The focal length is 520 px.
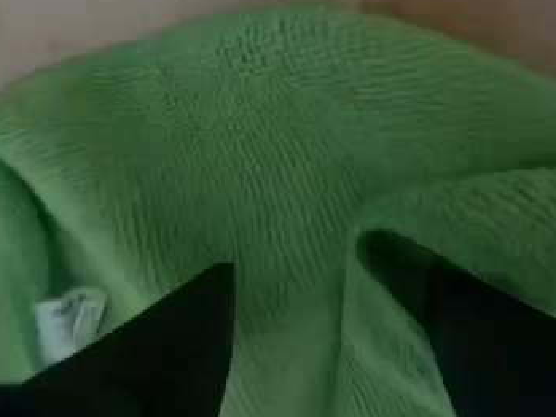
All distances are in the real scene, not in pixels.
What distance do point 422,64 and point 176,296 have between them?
0.188 ft

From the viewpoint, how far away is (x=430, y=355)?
102mm

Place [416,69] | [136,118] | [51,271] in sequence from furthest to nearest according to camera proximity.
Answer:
1. [51,271]
2. [136,118]
3. [416,69]

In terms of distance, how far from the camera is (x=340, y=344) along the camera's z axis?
115 millimetres

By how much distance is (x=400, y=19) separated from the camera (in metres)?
0.09

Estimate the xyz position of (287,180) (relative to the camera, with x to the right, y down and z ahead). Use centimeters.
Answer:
(0.2, -0.6, 10.4)

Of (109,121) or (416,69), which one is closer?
(416,69)

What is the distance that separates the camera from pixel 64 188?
0.11m

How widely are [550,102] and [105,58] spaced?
8.6 centimetres

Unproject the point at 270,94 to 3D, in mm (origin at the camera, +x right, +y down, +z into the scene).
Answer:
(-1, -22, 98)

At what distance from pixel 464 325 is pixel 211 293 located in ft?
0.14

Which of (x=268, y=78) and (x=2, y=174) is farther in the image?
(x=2, y=174)

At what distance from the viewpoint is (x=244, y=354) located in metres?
0.12

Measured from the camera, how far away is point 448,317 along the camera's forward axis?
9.2cm

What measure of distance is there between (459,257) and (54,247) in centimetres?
9.9

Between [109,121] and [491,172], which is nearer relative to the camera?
[491,172]

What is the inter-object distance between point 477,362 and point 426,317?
0.02m

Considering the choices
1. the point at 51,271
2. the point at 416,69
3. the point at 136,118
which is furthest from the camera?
the point at 51,271

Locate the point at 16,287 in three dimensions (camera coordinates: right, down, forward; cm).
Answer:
(-6.9, 2.1, 13.7)

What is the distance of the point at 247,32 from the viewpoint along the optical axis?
94 mm

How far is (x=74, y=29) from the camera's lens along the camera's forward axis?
111 mm

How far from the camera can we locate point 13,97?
0.372 feet
